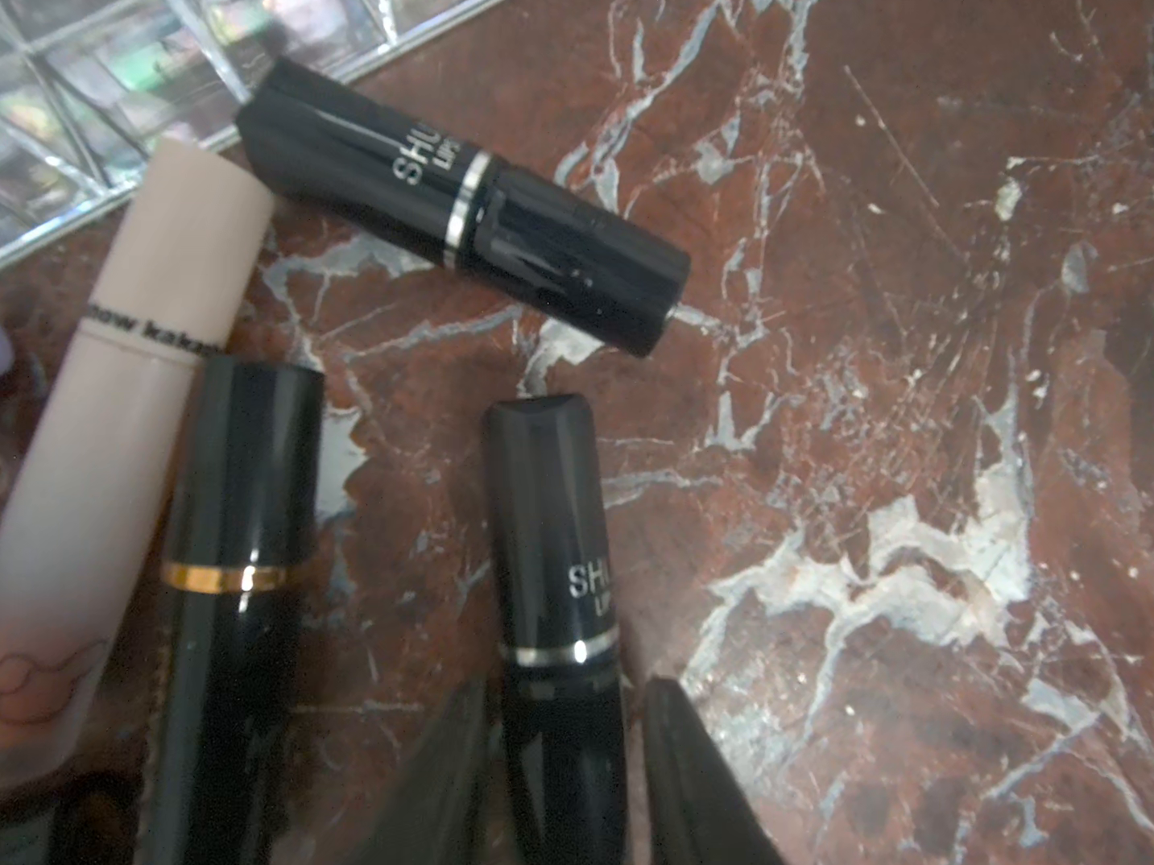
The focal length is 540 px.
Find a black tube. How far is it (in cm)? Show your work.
Pixel: (333, 150)
Edges: (243, 108), (675, 306)
Size in pixels = √((675 - 243)² + (306 - 108)²) = 475 px
Physical size ≈ 7.6 cm
Depth = focal length × physical size / size in pixels = 540 × 7.6 / 475 = 8.6 cm
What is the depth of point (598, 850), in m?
0.08
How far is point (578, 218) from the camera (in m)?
0.09
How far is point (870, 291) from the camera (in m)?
0.12
